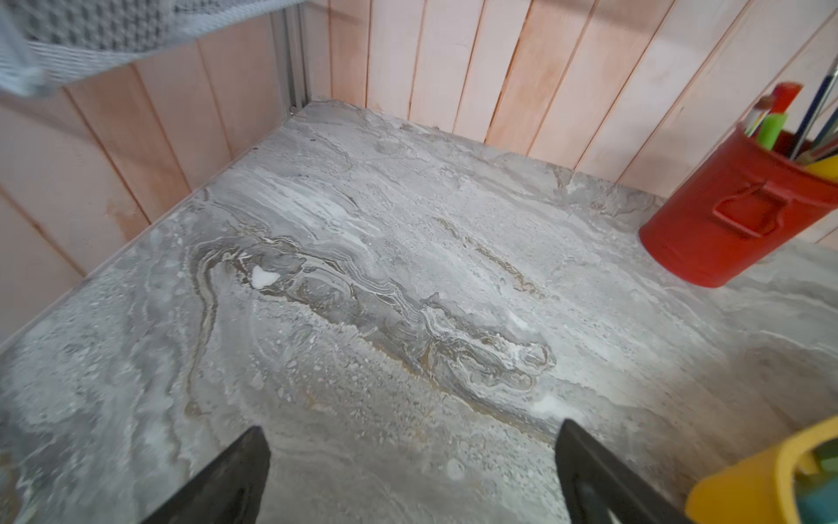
(1) What lateral offset do the fingertips have to make up to be aligned with the yellow bin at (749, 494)?
Solution: right: 149 mm
(2) To aim the TCP right at the yellow bin, is that up or down in the image?
Solution: down
(3) how far do the fingers have to go forward to get to the yellow bin
Solution: roughly 11 mm
